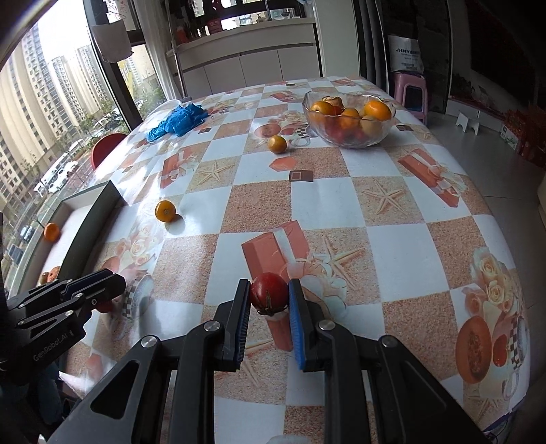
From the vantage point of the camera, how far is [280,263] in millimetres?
158

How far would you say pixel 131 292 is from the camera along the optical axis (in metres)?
0.165

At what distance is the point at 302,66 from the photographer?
1173 mm

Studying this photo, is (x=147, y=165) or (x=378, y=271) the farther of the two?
(x=147, y=165)

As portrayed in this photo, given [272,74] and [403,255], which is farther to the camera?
[272,74]

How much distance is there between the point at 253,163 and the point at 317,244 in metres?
0.140

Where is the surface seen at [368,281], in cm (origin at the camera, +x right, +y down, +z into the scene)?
(7.2, 3.4, 13.5)

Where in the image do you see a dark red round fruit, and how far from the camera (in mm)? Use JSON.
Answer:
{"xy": [268, 293], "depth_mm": 105}

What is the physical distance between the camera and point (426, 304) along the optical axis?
0.370ft

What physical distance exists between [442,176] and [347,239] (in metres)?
0.157

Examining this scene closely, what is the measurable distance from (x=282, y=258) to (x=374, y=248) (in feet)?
0.242

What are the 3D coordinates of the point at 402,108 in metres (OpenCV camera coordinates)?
(0.265, -0.247, 0.296)

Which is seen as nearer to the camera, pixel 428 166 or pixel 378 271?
pixel 378 271

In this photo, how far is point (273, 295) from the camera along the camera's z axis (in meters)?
0.105

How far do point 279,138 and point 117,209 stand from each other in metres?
0.256

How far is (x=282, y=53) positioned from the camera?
1.097 metres

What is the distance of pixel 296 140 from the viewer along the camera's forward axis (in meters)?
0.267

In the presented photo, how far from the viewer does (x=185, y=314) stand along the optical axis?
0.144 meters

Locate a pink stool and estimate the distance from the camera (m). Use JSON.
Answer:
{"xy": [410, 92], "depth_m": 1.052}
